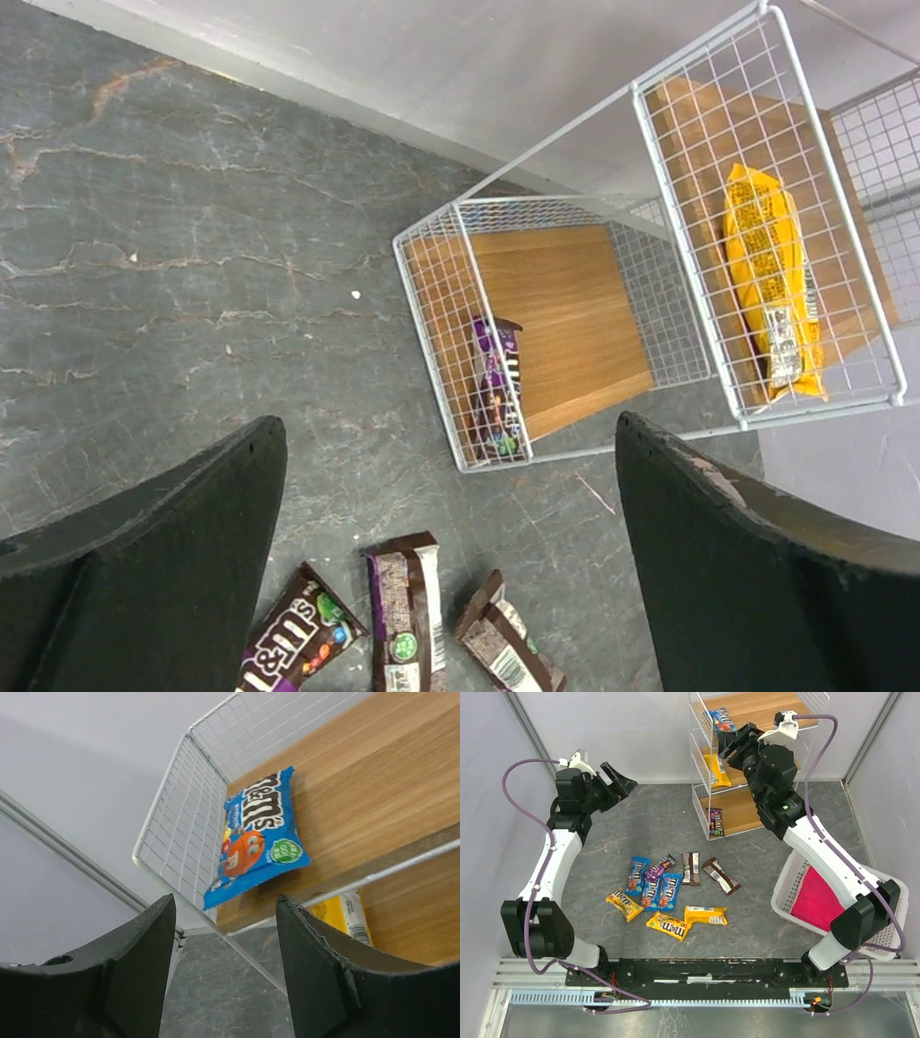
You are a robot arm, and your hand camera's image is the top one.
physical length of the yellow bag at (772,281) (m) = 0.12
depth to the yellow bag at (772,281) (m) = 0.33
